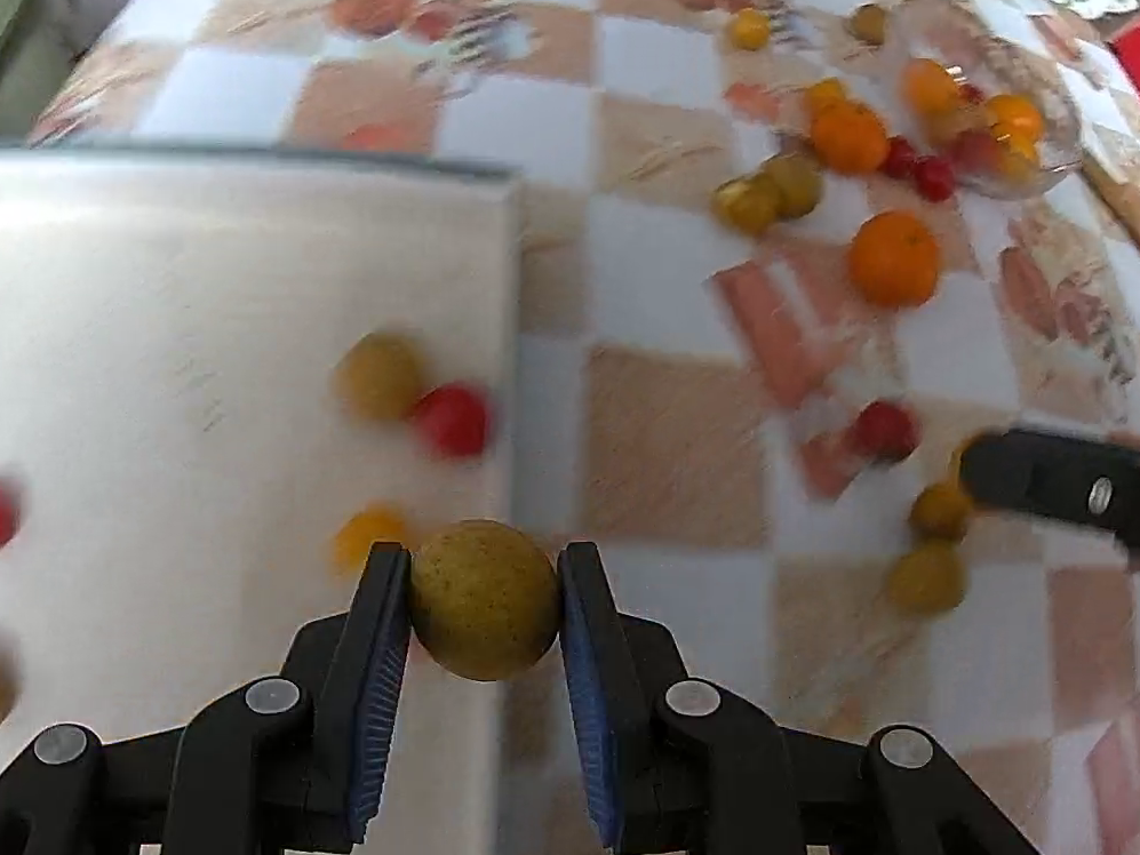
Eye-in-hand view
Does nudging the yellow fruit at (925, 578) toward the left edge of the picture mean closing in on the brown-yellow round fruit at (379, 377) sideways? Yes
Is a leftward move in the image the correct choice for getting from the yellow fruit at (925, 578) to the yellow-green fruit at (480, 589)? Yes
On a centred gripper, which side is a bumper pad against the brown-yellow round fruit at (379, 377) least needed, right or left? Right
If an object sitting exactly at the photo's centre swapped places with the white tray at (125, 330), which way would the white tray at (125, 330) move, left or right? Right
